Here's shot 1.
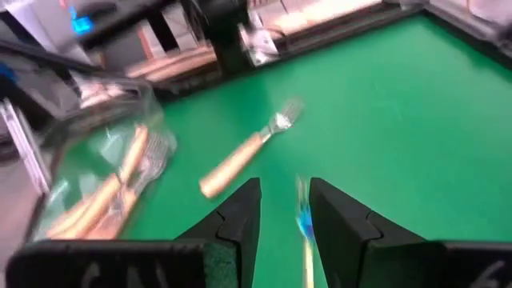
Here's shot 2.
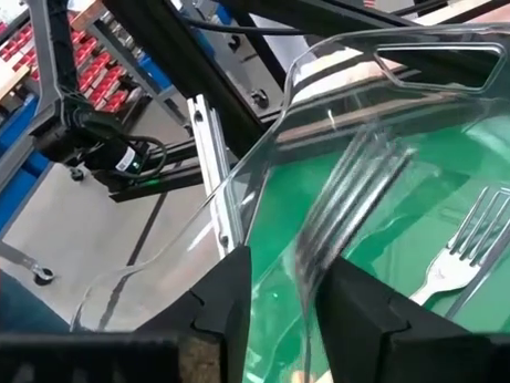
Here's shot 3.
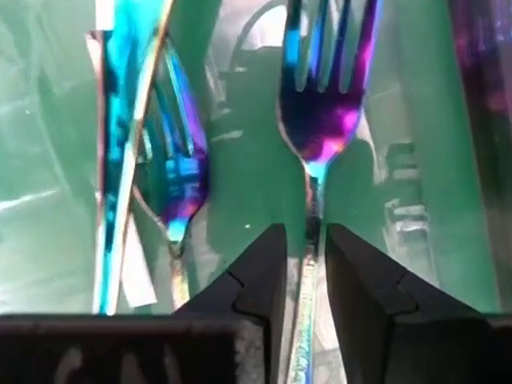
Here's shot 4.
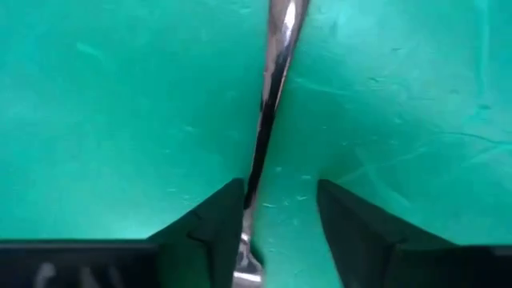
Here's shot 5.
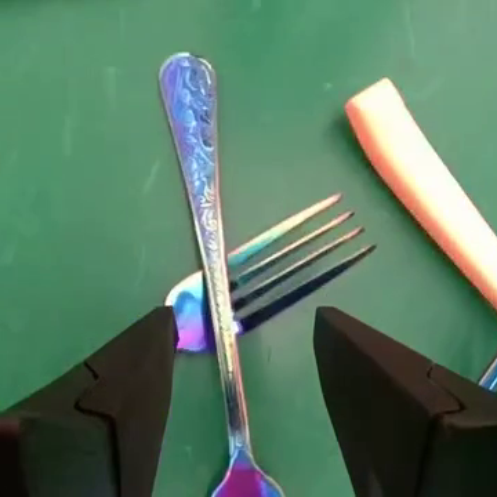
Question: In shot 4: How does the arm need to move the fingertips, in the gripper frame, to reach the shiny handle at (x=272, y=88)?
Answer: Left: 1 centimetre, then up: 4 centimetres, then forward: 0 centimetres.

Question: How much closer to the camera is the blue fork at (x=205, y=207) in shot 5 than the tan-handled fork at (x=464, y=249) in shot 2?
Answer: 6 centimetres.

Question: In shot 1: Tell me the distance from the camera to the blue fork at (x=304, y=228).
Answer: 30 centimetres.

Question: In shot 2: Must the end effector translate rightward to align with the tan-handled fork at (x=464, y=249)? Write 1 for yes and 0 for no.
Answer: 1

